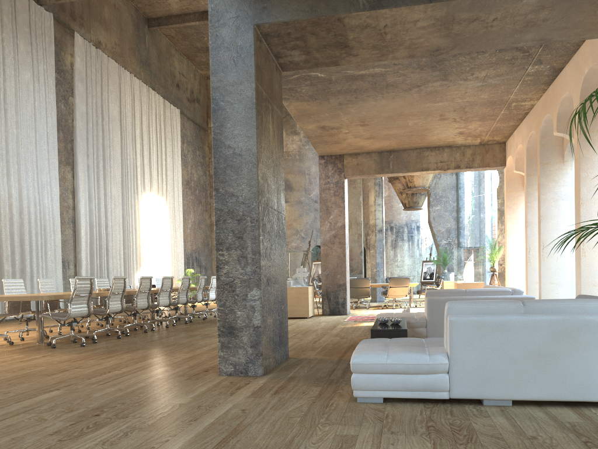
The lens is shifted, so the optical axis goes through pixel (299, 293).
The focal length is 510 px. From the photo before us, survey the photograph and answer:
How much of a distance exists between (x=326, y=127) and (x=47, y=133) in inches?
352

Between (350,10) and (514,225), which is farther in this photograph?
(514,225)

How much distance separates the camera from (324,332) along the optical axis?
853cm

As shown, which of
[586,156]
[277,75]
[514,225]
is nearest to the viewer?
[277,75]

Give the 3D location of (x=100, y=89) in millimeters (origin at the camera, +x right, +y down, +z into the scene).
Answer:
(-6641, -6834, 17192)

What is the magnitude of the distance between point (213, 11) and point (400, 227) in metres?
21.2

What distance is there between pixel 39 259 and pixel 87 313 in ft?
24.5

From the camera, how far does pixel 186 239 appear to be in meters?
24.2

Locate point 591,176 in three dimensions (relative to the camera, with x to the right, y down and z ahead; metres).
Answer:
(3.89, -1.55, 6.81)

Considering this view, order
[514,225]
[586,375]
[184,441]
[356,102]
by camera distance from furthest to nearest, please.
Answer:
[514,225] → [356,102] → [586,375] → [184,441]

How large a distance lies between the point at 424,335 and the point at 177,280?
55.3ft

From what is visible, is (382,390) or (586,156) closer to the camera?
(382,390)

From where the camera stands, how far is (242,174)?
4816 mm

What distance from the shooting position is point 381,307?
1536cm

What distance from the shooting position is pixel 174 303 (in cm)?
1121

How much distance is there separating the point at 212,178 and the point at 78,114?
38.1ft

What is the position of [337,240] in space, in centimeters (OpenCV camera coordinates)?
(94, -129, 1237)

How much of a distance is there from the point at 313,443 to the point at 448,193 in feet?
54.5

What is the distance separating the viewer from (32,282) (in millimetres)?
13800

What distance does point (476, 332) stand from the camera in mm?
3538

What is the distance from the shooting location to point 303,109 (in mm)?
8917

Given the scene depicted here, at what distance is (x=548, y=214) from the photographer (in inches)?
346

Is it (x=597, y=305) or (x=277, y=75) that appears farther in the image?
(x=277, y=75)
